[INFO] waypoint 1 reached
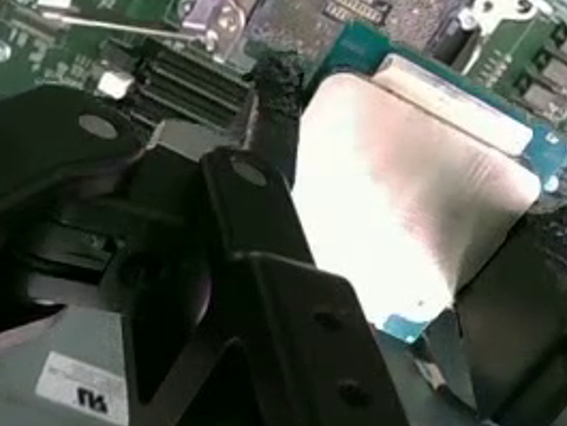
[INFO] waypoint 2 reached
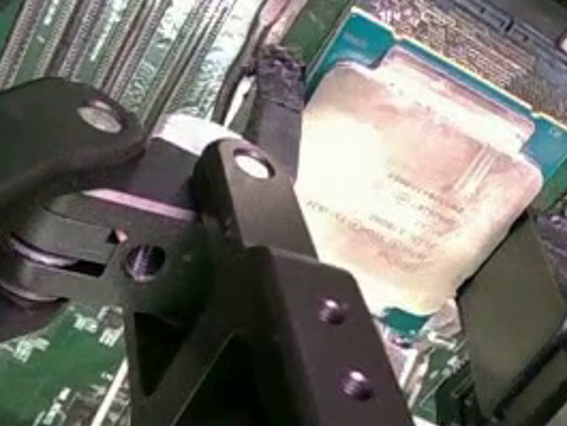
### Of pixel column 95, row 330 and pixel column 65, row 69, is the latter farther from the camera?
nope

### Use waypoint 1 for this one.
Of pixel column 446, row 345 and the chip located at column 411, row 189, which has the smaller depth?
the chip located at column 411, row 189

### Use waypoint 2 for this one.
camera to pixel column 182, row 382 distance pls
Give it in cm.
9cm

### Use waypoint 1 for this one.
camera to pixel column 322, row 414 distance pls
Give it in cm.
7cm

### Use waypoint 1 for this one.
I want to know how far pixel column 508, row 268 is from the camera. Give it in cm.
15cm

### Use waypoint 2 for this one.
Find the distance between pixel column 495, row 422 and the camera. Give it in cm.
13cm

